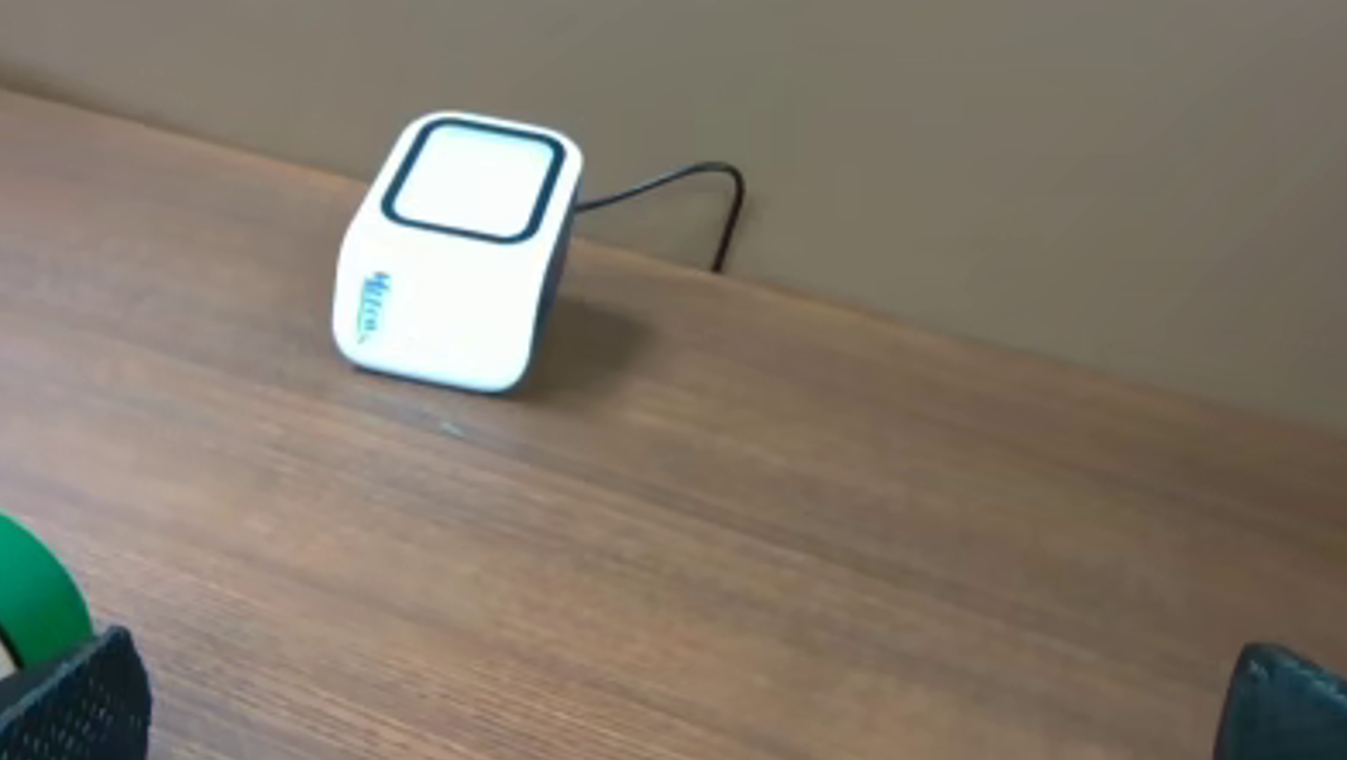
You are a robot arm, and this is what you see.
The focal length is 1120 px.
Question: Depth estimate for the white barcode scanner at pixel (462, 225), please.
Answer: around 49.6 cm

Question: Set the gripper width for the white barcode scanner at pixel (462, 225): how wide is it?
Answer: around 9.2 cm

